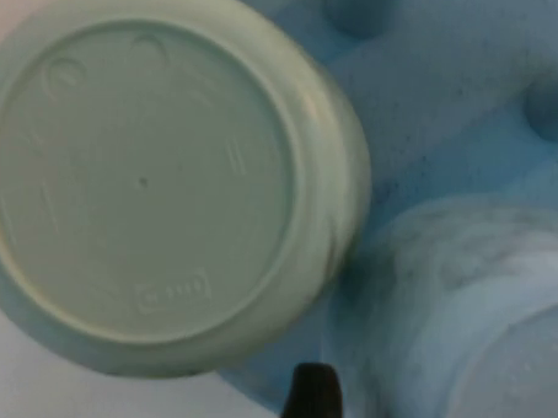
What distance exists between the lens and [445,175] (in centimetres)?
26.4

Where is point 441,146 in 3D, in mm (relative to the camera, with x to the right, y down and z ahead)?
(58, -22, 264)

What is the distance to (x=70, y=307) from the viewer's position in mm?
107

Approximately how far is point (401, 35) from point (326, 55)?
0.027m

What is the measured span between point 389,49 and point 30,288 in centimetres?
18.6

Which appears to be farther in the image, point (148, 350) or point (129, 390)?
point (129, 390)

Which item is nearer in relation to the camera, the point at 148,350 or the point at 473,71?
the point at 148,350

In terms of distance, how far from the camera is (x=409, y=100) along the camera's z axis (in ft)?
0.867

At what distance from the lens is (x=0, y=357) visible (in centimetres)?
27.5

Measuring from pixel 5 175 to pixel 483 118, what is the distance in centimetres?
19.3

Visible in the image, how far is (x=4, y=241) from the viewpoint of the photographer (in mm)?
107

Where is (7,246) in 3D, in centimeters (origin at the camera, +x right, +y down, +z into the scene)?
(-3.9, 0.5, 10.7)

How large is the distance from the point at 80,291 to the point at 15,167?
2.0 centimetres

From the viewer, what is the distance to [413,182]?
0.264 meters

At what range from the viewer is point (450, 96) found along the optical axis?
26.3 cm

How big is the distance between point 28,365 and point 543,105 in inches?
8.02

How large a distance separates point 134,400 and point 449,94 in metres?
0.158

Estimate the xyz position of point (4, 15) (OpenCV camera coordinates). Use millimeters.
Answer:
(-99, -70, 274)

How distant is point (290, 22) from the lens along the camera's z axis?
263 mm

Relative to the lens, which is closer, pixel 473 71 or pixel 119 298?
pixel 119 298

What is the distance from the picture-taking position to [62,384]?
27.3cm
